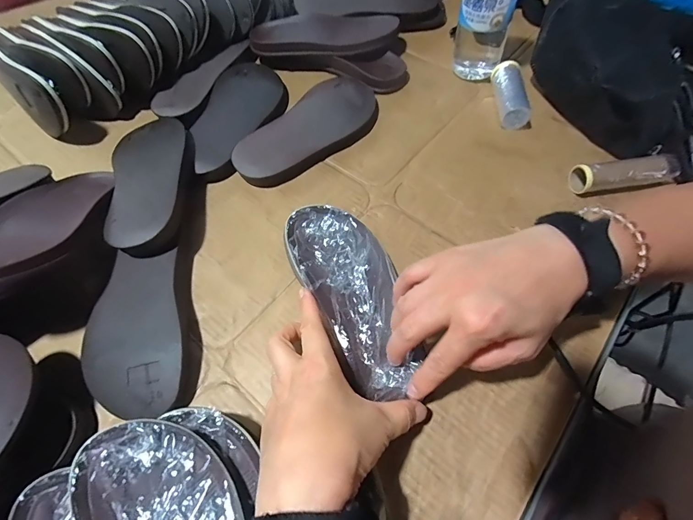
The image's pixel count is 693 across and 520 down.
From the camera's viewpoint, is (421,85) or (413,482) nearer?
(413,482)

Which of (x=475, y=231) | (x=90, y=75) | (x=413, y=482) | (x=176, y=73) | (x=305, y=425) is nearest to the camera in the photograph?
(x=305, y=425)

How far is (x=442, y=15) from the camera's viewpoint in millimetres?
555

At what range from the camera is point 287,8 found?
536mm

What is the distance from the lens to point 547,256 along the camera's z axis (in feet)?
0.761

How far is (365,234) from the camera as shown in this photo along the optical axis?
13.63 inches

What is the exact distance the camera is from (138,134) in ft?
1.394

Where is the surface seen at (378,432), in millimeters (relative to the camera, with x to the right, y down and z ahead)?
(20, 107, 222)

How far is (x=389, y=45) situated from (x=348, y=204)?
10.63 inches

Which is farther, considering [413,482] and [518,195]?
[518,195]

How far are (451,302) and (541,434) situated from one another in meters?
0.146

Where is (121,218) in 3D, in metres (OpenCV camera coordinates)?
(-0.216, -0.040, 0.342)

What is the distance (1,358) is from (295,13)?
1.793ft

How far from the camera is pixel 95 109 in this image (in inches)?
18.24

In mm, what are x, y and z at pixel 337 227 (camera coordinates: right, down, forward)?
(-9, -32, 352)

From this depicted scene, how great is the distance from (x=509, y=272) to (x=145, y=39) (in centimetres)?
48.3

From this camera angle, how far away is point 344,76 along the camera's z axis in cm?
50.1

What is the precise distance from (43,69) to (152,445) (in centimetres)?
45.9

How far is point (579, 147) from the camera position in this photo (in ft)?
1.418

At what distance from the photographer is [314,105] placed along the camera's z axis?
0.447 meters

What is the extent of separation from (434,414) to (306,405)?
0.412 feet

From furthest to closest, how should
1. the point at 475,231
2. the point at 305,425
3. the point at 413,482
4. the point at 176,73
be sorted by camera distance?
the point at 176,73 → the point at 475,231 → the point at 413,482 → the point at 305,425

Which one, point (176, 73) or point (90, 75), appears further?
point (176, 73)
